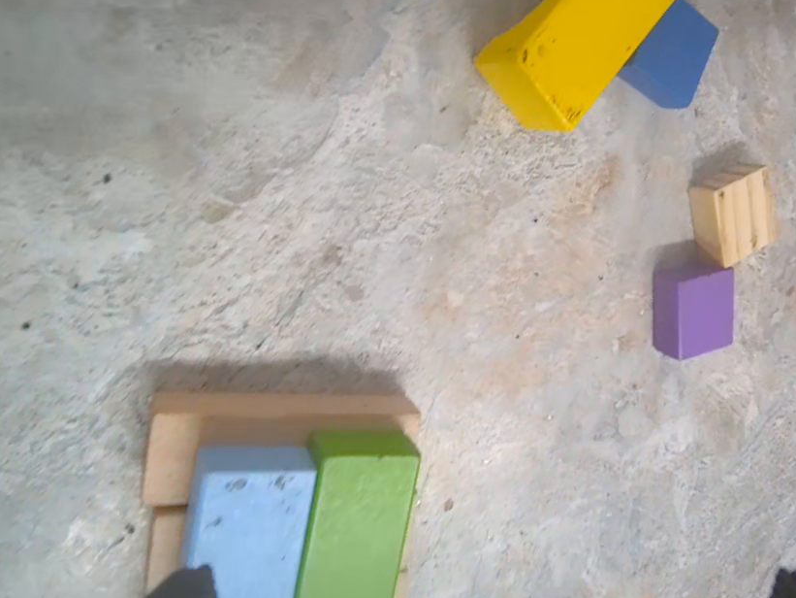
Input: The yellow block located at [556, 61] is fixed in place; which horizontal direction should the green bar be shifted to reach it?
Output: Right
Input: Which way along the image's horizontal axis does the purple cube located at [691, 288] need to go to meet the green bar? Reply with left or right.
Output: Left
Input: width of the purple cube located at [691, 288] more than 1 cm?
Output: Yes
Input: in the picture, is the purple cube located at [691, 288] down or up relative to the yellow block located at [556, 61]?
Output: Down
Input: In this photo, would you say the purple cube located at [691, 288] is down or up from the green bar?
Output: Up
